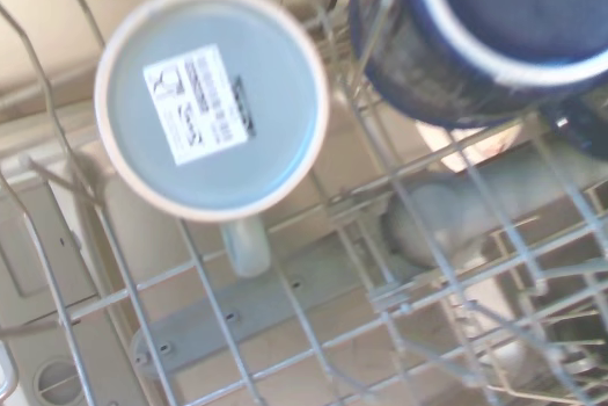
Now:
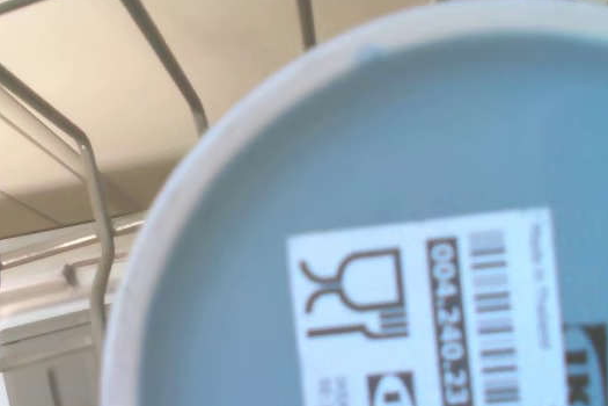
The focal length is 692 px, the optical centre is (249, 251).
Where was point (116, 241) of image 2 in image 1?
[23, 134]
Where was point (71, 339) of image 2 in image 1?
[2, 206]
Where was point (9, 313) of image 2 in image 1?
out of view
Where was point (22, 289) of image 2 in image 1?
out of view
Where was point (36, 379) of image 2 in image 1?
out of view
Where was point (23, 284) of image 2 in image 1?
out of view
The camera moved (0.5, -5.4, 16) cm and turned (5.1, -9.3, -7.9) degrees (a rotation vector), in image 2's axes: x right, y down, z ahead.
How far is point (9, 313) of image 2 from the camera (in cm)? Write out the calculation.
Match in image 1: out of view, so can't triangulate
Depth by eye ~ 39.4 cm
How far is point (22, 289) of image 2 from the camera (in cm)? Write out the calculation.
Match in image 1: out of view, so can't triangulate
Depth by eye ~ 40.0 cm
